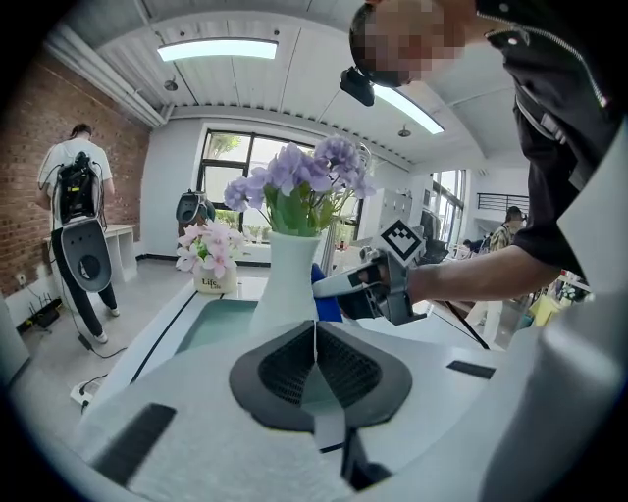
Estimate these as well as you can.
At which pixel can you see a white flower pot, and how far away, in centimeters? x=287, y=279, 16.2 centimetres
